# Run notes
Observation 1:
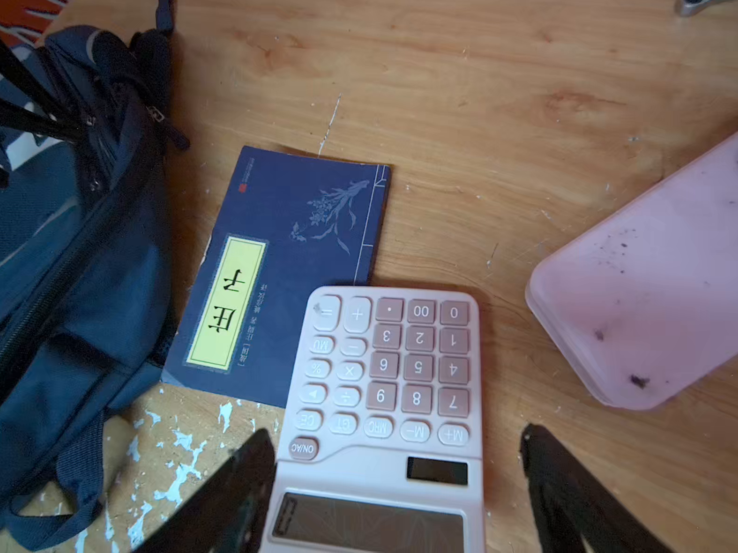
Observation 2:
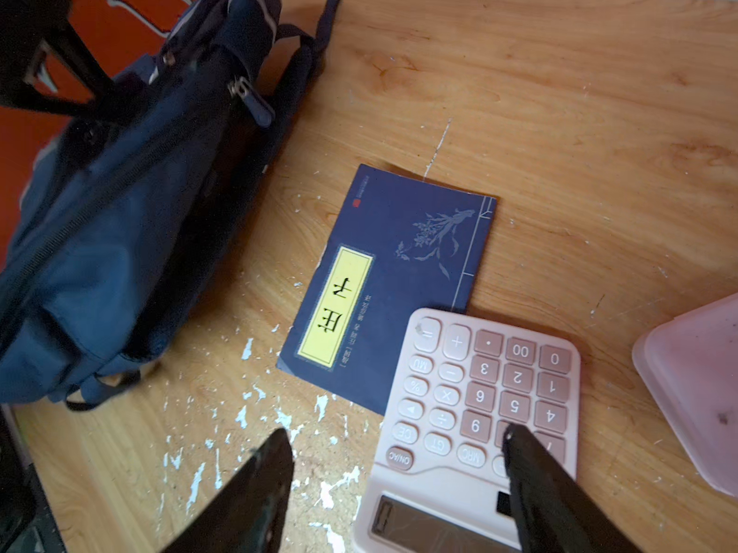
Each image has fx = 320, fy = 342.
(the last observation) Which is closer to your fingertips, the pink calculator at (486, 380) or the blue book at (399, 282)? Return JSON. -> {"value": "pink calculator"}
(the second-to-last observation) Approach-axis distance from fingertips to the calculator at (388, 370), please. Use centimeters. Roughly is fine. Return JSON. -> {"value_cm": 9}
